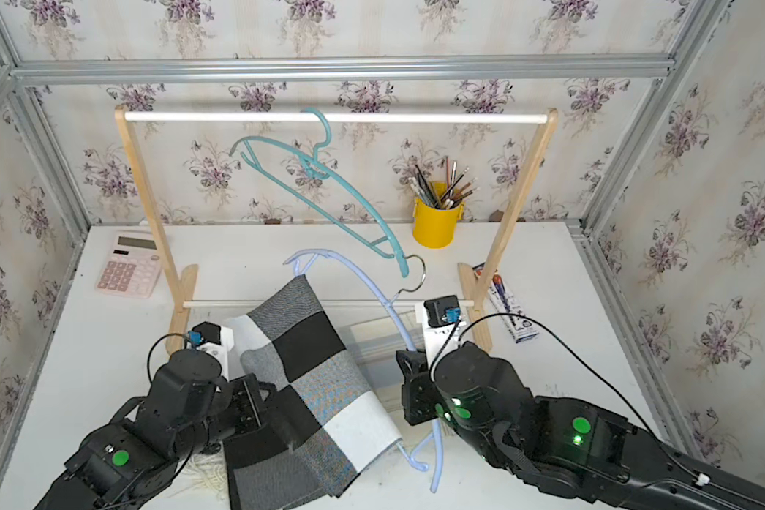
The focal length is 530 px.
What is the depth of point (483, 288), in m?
1.095
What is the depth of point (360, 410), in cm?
72.0
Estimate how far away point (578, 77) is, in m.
1.024
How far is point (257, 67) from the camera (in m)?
0.996
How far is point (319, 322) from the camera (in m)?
0.795
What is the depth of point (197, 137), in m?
1.114
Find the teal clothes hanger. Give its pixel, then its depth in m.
(374, 246), 0.819 m
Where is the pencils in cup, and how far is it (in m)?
(456, 188), 1.141 m
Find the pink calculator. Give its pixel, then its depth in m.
(130, 265), 1.129 m
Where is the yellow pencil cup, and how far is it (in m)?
(434, 227), 1.167 m
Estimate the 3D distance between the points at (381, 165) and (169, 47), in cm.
48.2
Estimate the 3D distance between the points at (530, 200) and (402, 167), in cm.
32.2
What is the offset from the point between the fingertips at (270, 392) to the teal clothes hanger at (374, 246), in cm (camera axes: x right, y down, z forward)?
15.3, -20.9, 7.0
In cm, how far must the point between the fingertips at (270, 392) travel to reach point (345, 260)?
21.3
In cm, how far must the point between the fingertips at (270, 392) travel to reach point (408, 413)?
22.2
